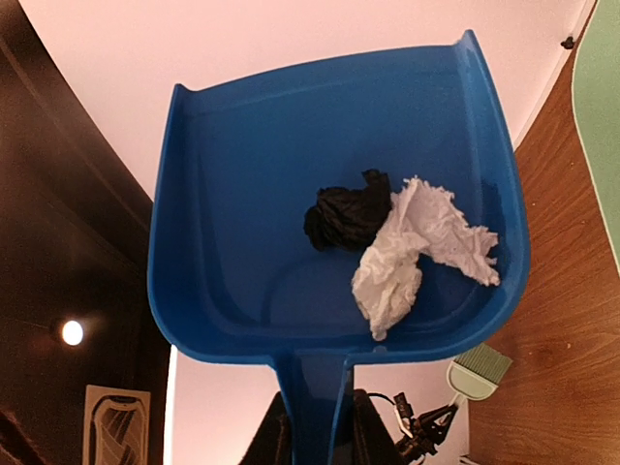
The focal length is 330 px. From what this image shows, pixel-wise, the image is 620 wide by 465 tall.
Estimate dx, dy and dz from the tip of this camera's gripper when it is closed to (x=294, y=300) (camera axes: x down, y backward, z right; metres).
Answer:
(-0.032, -0.013, -0.008)

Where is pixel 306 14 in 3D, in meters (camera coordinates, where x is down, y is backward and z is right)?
(-0.329, -0.425, -0.013)

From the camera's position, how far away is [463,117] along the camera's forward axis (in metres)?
0.103

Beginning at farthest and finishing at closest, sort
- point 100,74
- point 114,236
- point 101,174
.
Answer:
point 114,236
point 101,174
point 100,74

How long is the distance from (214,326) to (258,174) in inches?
2.19

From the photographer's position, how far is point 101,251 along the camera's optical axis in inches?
86.59

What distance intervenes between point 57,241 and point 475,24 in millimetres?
2398

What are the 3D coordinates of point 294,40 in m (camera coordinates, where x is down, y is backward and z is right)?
(-0.307, -0.469, -0.034)

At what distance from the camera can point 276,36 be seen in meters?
0.461

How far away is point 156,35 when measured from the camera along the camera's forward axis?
17.46 inches

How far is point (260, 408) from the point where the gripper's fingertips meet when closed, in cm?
97.8

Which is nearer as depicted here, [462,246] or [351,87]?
[462,246]

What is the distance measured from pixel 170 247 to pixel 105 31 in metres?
0.566

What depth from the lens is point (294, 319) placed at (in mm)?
103

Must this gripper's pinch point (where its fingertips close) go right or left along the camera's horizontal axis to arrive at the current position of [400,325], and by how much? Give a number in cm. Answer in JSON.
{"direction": "right", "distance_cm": 2.5}

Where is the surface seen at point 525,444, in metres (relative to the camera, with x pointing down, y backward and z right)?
(0.448, -0.488, 0.442)

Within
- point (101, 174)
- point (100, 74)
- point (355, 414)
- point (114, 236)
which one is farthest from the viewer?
point (114, 236)

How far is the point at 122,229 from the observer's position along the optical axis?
2446mm

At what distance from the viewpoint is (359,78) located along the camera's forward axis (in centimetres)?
11.4

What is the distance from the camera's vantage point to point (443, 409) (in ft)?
1.886

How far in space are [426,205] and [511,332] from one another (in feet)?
2.346

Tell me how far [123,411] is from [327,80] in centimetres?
281.6

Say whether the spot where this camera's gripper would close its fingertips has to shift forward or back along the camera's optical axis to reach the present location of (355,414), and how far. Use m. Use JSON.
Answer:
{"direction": "back", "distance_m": 0.020}

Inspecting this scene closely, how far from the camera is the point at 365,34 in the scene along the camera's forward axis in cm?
45.4

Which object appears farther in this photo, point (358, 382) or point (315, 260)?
point (358, 382)

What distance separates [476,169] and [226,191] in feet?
0.289
